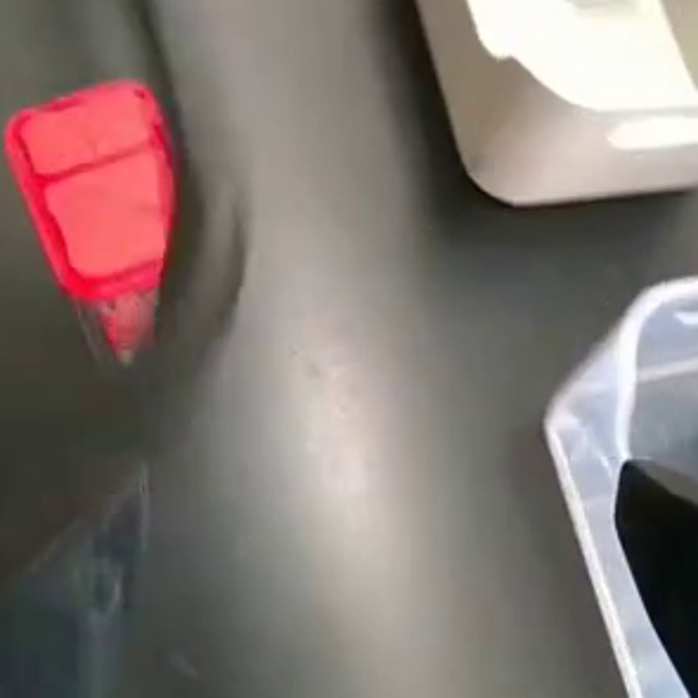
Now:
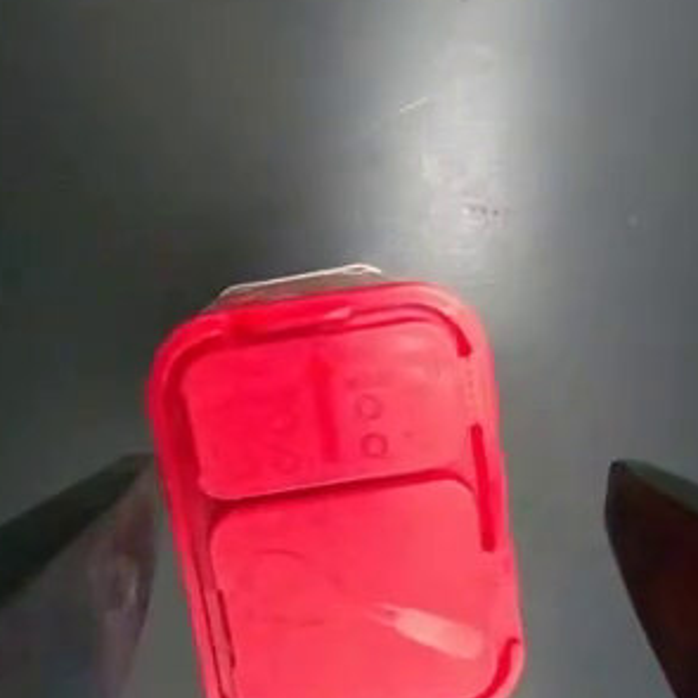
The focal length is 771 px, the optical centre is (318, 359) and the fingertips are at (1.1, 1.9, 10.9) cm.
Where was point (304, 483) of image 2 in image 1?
[87, 161]
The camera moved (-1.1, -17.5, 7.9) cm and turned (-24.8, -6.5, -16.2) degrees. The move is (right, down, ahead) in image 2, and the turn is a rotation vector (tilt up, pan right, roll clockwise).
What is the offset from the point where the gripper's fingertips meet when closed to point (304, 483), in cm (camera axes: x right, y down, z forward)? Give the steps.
Same point in image 1: (87, 161)
Lens distortion: small
Without the rotation = (87, 161) rotated by (24.8, 6.5, 16.2) degrees = (266, -318)
Disparity in y = -318 - 483 = -801 px
Pixels from centre = -318 - 359 = -677 px
Depth = (focal length * move down - pixels from centre * move ahead) / disparity = (771 * (-17.5) - (-677) * 7.9) / (-801) = (-13492.5 - (-5348.3)) / (-801) = -8144.2 / (-801) = 10.2 cm
Right of the camera = (x - centre x) * depth / focal length = (304 - 318) * 10.2 / 771 = -0.2 cm
Down from the camera = (y - centre y) * depth / focal length = (483 - 359) * 10.2 / 771 = 1.6 cm
Offset = (right, down, depth) - fingertips = (-0.2, 1.6, 10.2) - (1.1, 1.9, 10.9) = (-1.3, -0.3, -0.7) cm
Would the fingertips close on that exact spot? yes
